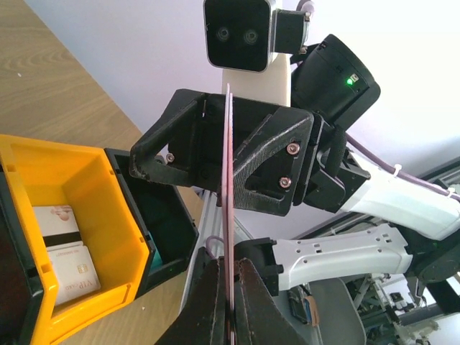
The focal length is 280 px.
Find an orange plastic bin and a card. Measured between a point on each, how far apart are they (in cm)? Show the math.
Orange plastic bin: pixel (47, 172), depth ≈ 31.0 cm
Card: pixel (74, 269), depth ≈ 30.5 cm
Gap in the image plane ≈ 11.0 cm
Depth gap = 31.0 - 30.5 = 0.5 cm
Distance = sqrt(gap in the image plane^2 + depth gap^2) = sqrt(11.0^2 + 0.5^2) = 11.0 cm
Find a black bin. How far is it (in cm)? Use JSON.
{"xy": [167, 226], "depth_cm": 44.2}
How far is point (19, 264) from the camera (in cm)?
20.2
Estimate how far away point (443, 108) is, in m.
0.587
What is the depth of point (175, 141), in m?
0.186
